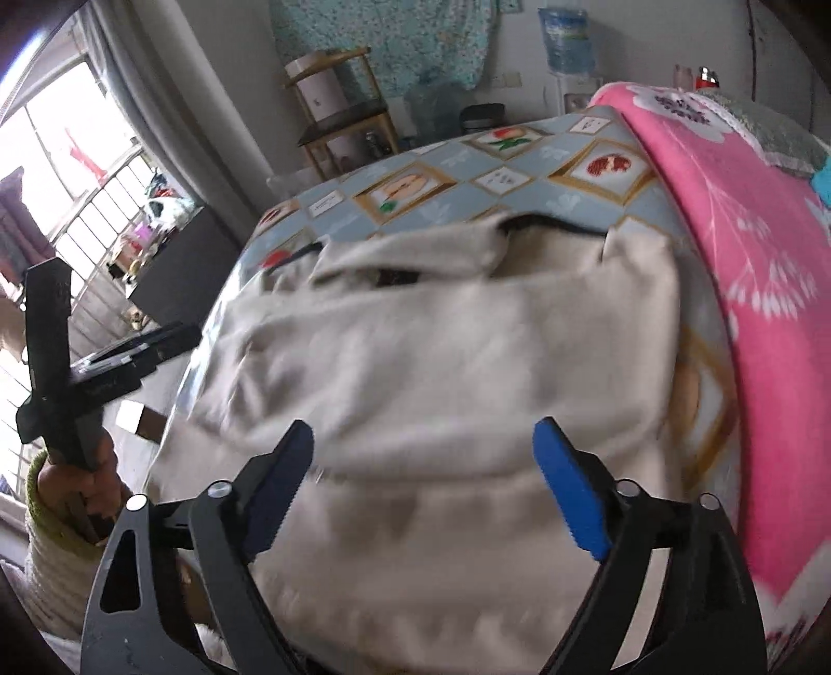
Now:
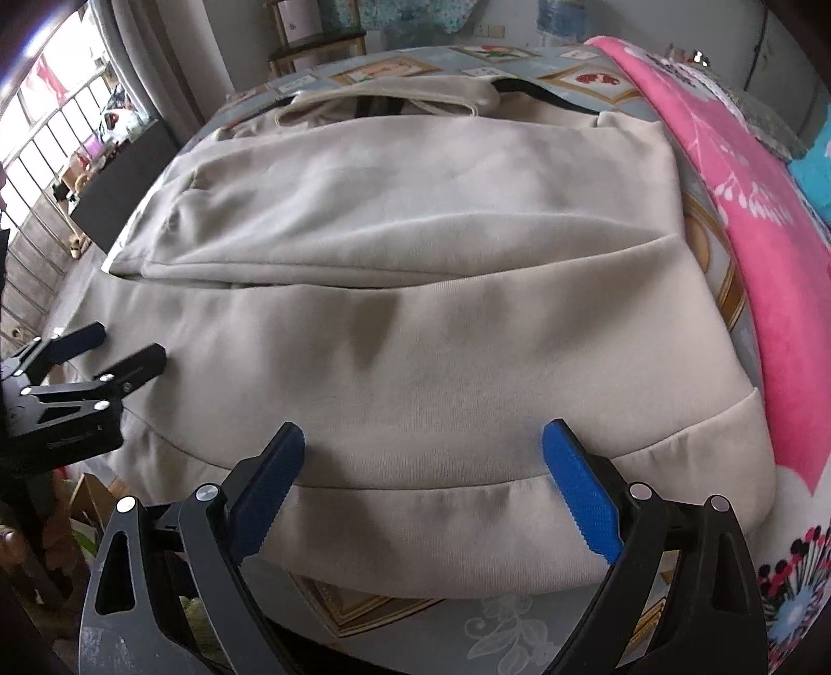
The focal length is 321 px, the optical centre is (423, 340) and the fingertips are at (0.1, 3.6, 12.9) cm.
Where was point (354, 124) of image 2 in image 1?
[376, 299]
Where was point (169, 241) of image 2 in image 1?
[240, 412]
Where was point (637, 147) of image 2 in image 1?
[640, 282]
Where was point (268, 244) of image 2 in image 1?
[322, 443]
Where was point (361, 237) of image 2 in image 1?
[390, 449]
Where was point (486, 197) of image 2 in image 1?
[488, 394]
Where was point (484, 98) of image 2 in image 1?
[491, 251]
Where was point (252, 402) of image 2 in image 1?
[323, 557]
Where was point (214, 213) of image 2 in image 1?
[273, 390]
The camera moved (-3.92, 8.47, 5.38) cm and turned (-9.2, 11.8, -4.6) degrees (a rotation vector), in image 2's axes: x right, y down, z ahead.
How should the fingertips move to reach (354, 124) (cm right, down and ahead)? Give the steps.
Same point in image 1: (376, 299)
Lens distortion: too large to triangulate
Depth by eye ≈ 20.9 cm
Right of the camera ≈ -5.6 cm
Down from the camera ≈ -17.3 cm
Offset = (right, down, depth) - fingertips = (-5.6, -17.3, 20.9) - (0.1, 3.6, 12.9) = (-5.7, -20.9, 8.0) cm
If I closed now, would that point be between the fingertips? no
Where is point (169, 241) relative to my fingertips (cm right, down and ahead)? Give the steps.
Same point in image 1: (240, 412)
Lens distortion: too large to triangulate
Depth by eye ≈ 17.2 cm
Right of the camera ≈ -18.8 cm
Down from the camera ≈ -7.3 cm
Offset = (right, down, depth) - fingertips = (-18.8, -7.3, 17.2) - (0.1, 3.6, 12.9) = (-18.9, -10.9, 4.3) cm
If I closed now, would that point be between the fingertips? no
